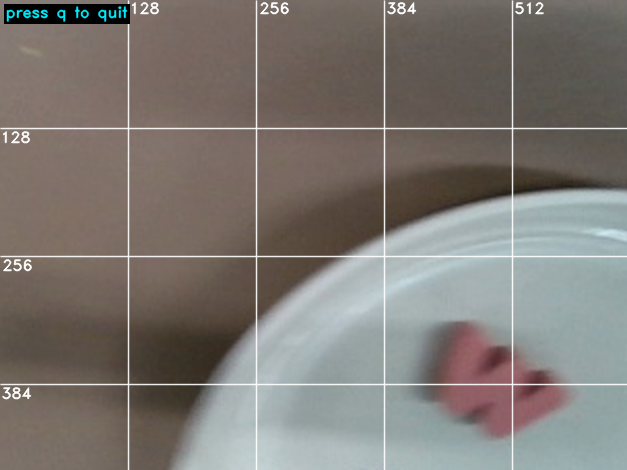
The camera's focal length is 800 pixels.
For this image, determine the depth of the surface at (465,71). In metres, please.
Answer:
Roughly 0.207 metres.
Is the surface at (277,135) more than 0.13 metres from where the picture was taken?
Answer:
Yes.
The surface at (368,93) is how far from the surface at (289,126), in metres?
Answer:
Roughly 0.021 metres.
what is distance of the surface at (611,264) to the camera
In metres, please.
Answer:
Roughly 0.222 metres.
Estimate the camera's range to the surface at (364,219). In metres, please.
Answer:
Roughly 0.220 metres.
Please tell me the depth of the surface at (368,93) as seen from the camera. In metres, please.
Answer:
Roughly 0.206 metres.
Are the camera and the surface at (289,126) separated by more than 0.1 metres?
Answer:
Yes.
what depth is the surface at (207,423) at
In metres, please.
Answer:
Roughly 0.214 metres.
